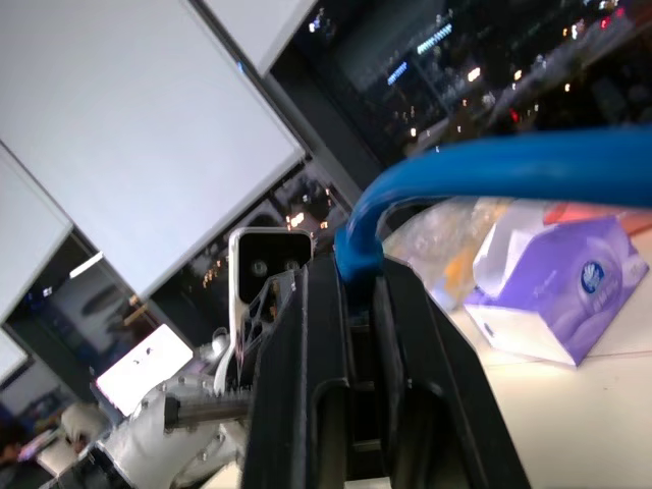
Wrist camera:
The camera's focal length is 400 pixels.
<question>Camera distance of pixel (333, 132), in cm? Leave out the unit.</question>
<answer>101.2</answer>
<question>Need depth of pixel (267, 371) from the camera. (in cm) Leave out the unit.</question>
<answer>6.3</answer>
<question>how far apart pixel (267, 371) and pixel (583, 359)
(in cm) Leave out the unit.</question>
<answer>34.4</answer>
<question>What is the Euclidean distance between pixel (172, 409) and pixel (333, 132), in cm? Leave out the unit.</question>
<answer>94.2</answer>
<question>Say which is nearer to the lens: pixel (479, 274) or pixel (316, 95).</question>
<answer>pixel (479, 274)</answer>
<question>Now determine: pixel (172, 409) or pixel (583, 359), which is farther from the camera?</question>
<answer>pixel (583, 359)</answer>
